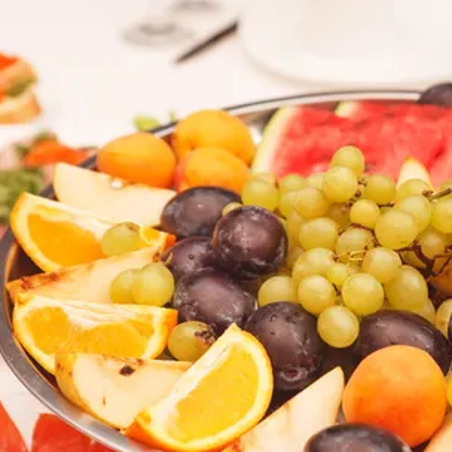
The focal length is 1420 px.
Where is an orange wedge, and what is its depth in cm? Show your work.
Pixel: (89, 329)
Opposite edges: (14, 326), (170, 330)
Apparent size = sqrt((170 - 14)**2 + (330 - 326)**2) = 156 px
Real size ~ 7.2 cm
Depth = focal length * real size / apparent size = 1420 * 7.2 / 156 = 65.5 cm
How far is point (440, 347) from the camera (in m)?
0.634
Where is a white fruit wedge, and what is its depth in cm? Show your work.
Pixel: (82, 278)
Opposite edges: (11, 296), (156, 259)
Apparent size = sqrt((156 - 11)**2 + (296 - 259)**2) = 150 px
Real size ~ 7.3 cm
Depth = focal length * real size / apparent size = 1420 * 7.3 / 150 = 69.1 cm
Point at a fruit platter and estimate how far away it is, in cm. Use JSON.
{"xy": [391, 299], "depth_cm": 65.6}
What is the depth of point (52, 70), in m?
1.095
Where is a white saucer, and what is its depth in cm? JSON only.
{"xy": [415, 40], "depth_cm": 109.9}
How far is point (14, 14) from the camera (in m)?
1.211
